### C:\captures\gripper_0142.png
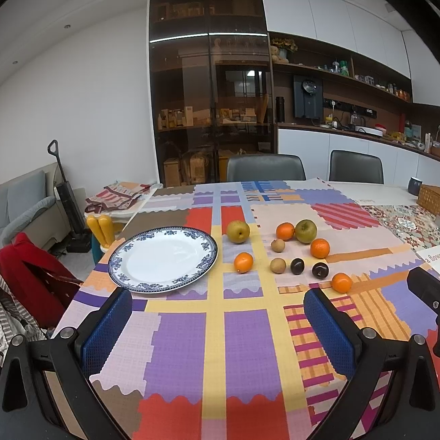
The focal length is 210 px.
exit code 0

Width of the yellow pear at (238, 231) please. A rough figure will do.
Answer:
5 cm
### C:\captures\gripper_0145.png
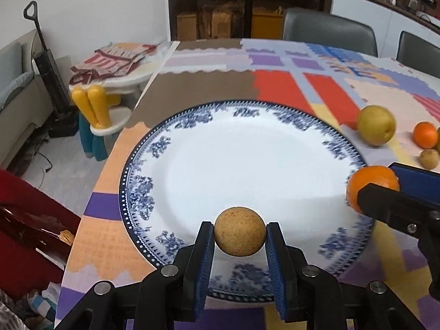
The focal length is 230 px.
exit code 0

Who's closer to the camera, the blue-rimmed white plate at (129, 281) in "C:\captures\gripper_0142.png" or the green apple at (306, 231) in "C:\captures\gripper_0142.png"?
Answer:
The blue-rimmed white plate
